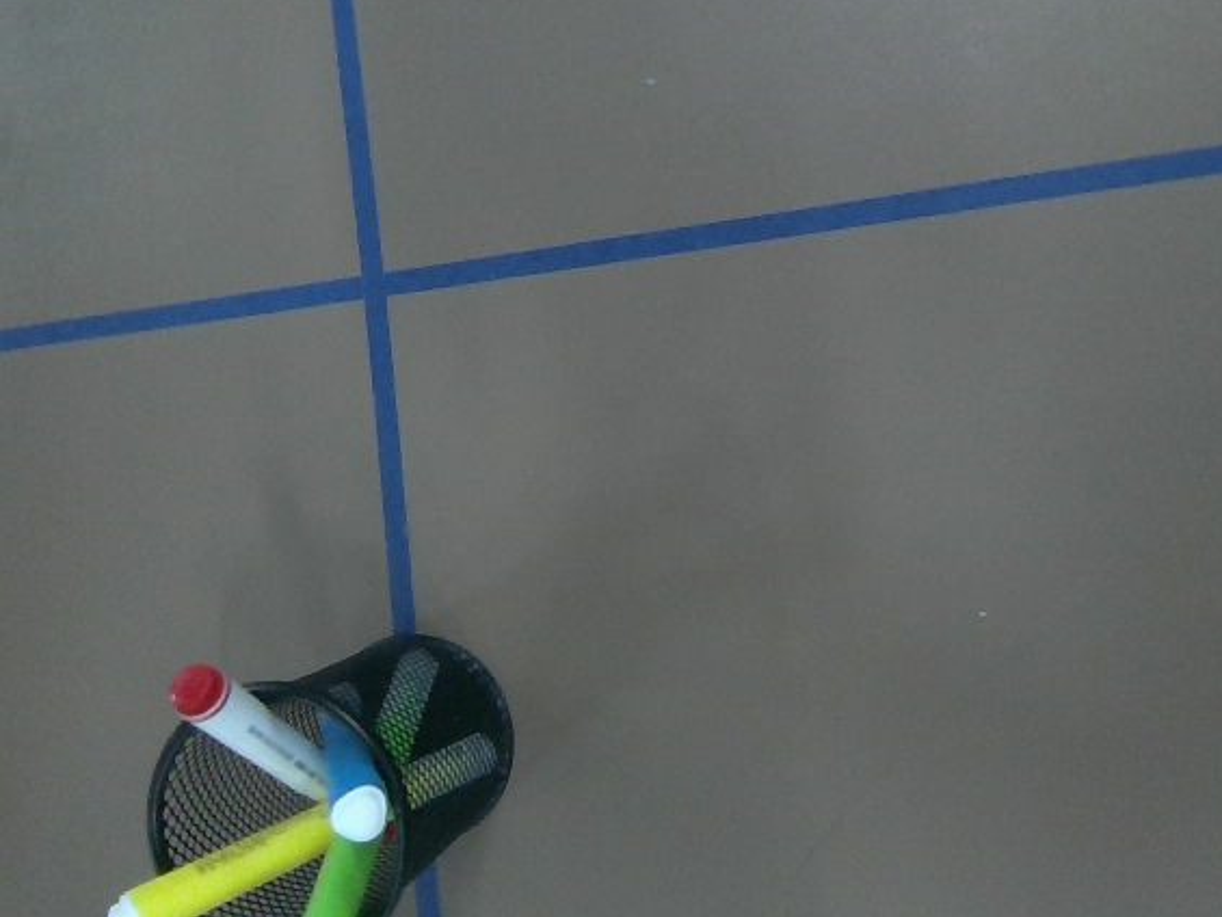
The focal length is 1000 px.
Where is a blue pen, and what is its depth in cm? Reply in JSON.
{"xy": [357, 799], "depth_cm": 30.0}
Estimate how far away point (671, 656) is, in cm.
33.2
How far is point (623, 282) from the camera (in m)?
0.36
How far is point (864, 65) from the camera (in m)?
0.33
